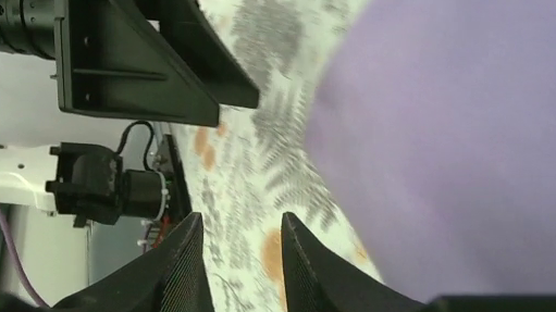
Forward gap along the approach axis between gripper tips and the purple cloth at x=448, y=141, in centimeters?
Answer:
7.0
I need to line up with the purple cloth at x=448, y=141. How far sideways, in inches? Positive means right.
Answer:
4.2
